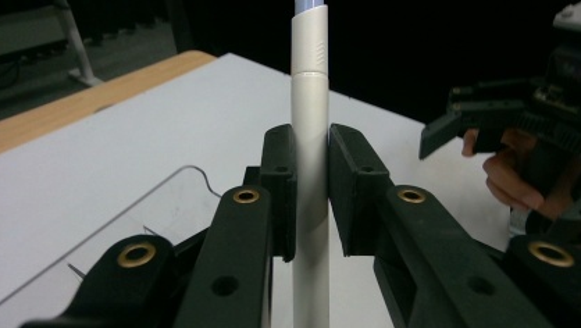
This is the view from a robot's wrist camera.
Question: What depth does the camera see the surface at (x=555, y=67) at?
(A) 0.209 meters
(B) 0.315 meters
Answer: A

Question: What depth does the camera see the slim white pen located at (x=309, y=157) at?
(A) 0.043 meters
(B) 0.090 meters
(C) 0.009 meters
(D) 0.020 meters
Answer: B

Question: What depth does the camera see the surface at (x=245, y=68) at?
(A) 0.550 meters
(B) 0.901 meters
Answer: A

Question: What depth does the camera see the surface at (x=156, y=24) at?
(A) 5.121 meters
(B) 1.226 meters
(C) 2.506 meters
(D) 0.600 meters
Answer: C

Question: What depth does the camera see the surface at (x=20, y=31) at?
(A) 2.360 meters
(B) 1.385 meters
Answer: B

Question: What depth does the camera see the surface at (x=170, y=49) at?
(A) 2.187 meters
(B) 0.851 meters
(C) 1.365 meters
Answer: A

